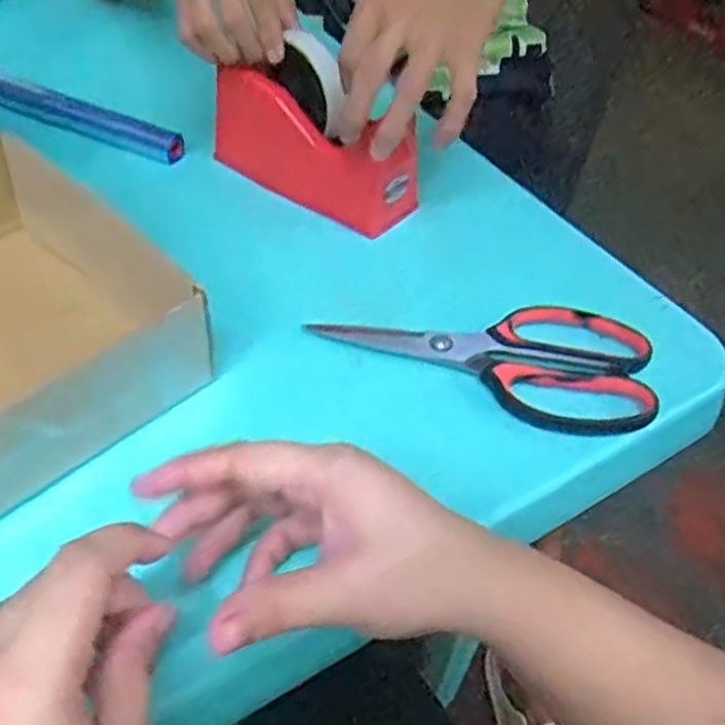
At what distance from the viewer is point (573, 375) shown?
1.424ft

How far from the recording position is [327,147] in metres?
0.513

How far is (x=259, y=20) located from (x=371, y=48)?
0.323 ft

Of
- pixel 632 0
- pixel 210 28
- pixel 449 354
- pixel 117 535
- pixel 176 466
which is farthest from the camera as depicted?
pixel 632 0

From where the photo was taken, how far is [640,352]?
0.447 m

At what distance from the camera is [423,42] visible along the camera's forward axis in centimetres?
43.6

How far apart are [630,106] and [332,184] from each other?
393mm

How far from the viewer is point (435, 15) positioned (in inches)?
17.03

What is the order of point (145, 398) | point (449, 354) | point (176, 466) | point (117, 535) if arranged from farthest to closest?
point (449, 354) → point (145, 398) → point (176, 466) → point (117, 535)

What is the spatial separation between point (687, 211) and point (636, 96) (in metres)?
0.127

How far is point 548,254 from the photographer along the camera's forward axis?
1.723 feet

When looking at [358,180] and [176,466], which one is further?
[358,180]

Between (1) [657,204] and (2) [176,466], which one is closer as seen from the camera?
(2) [176,466]

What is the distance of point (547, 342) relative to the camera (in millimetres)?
449

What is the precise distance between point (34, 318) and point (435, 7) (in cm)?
31.2

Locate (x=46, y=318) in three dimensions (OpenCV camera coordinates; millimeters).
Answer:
(-198, -27, 455)

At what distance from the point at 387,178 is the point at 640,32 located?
1.190 ft

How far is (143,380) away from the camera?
39.0cm

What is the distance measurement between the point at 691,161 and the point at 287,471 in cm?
58.2

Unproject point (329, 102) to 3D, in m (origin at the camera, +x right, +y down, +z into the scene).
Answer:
(-0.023, -0.180, 0.502)

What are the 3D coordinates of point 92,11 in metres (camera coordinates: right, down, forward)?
(-0.287, -0.374, 0.772)

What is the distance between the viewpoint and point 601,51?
2.452 ft
